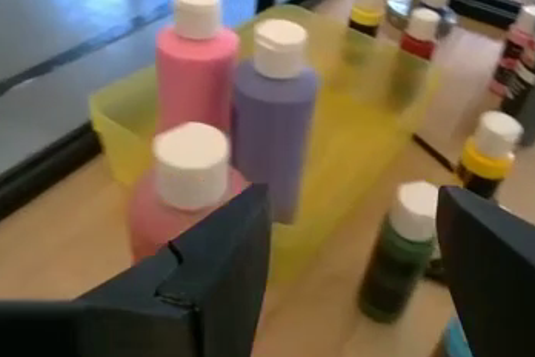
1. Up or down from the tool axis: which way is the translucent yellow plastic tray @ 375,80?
down
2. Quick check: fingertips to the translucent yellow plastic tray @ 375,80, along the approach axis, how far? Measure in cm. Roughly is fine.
39 centimetres
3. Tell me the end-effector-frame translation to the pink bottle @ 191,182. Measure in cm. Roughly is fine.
left: 5 centimetres; down: 3 centimetres; forward: 6 centimetres
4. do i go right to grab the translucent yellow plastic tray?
yes
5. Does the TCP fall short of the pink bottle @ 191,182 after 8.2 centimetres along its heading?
no
